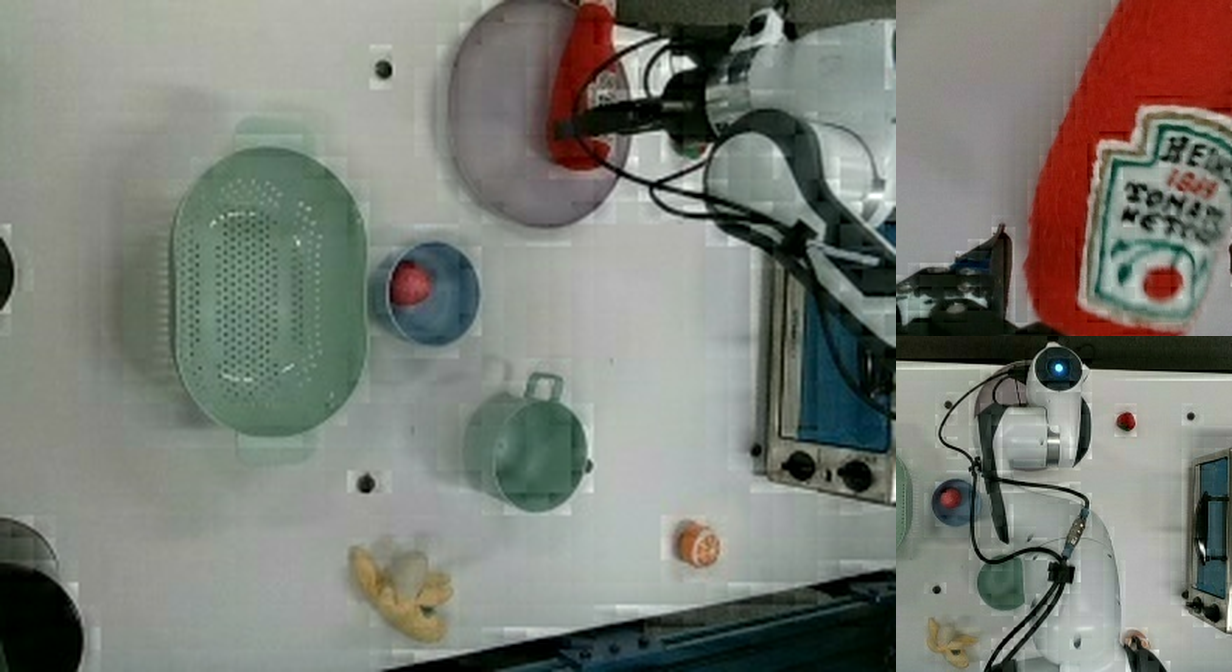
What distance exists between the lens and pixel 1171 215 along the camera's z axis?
169 millimetres

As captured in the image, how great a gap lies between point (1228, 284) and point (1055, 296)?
90 mm

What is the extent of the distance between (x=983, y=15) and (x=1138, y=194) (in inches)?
4.17

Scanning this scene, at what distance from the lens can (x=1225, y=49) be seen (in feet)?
0.549

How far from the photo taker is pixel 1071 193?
0.574 ft

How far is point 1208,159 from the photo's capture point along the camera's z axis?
0.552ft

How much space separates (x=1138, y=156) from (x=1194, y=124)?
0.072 ft

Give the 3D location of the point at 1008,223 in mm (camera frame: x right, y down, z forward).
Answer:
(-25, 25, 207)

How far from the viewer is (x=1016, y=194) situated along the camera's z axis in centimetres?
20.7

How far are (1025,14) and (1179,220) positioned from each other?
0.112 m

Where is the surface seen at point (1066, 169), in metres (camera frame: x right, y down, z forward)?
(0.001, 0.001, 0.177)

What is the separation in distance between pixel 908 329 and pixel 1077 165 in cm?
9.2

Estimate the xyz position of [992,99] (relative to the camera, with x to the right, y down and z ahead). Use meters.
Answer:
(-0.032, -0.031, 0.204)

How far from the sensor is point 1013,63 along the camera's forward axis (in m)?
0.206

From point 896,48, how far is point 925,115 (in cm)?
3.2

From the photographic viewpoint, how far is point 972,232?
205 millimetres

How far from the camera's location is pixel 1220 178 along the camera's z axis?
17.0 centimetres

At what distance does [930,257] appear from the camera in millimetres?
204
